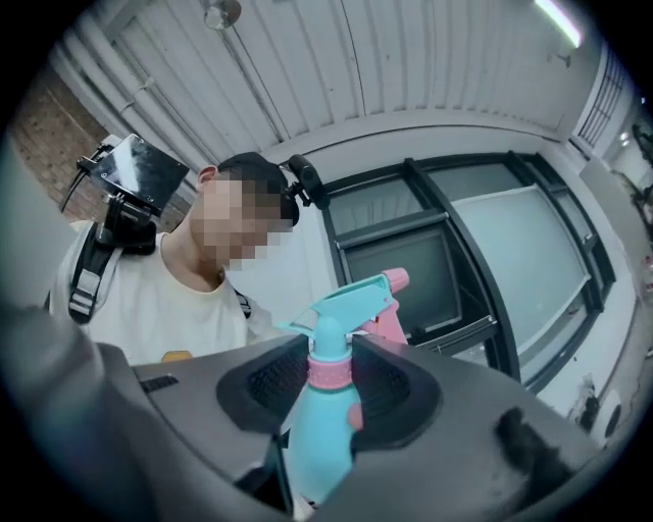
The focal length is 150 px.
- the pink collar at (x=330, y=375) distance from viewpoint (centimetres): 8.3
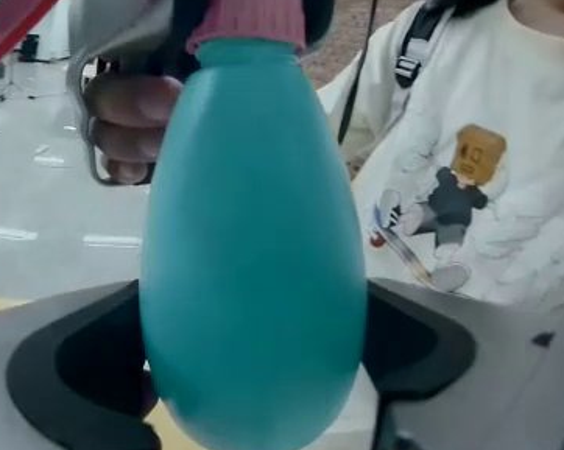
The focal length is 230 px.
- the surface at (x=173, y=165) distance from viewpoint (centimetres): 6.7
